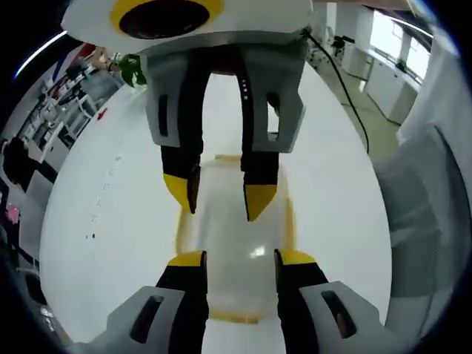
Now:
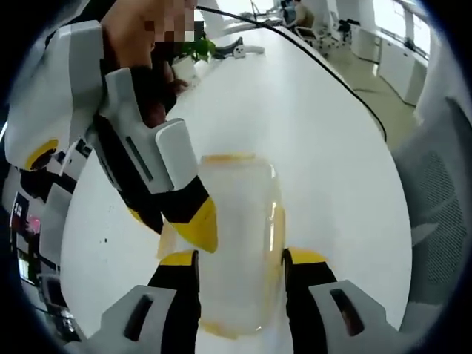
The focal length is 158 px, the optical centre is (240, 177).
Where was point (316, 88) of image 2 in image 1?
[311, 103]
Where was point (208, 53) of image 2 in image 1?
hidden
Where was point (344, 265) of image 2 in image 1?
[337, 259]
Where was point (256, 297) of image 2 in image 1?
[260, 290]
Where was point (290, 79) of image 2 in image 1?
hidden
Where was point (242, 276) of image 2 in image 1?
[247, 271]
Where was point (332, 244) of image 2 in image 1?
[326, 241]
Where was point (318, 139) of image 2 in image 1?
[313, 150]
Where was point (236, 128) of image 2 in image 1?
[237, 132]
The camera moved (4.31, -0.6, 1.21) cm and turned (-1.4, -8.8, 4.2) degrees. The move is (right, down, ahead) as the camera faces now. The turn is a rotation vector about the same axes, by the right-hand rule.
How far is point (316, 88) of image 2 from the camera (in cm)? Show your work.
Match in image 1: (311, 103)
Lens distortion: too large to triangulate
Depth ≈ 30.7 cm
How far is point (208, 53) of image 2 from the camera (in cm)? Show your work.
Match in image 1: hidden, so can't triangulate
Depth ≈ 44.2 cm
